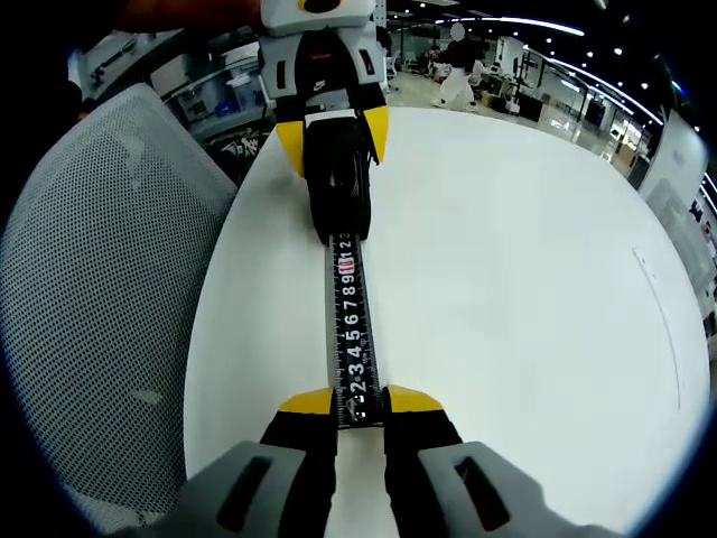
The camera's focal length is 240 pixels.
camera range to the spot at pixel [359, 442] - 10.8 centimetres.
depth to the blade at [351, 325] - 13.4 centimetres.
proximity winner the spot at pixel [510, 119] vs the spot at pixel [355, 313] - The spot at pixel [355, 313].
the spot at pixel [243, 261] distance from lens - 18.4 centimetres.
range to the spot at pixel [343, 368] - 11.9 centimetres.
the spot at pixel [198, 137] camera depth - 74.9 centimetres.
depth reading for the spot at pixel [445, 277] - 16.9 centimetres.
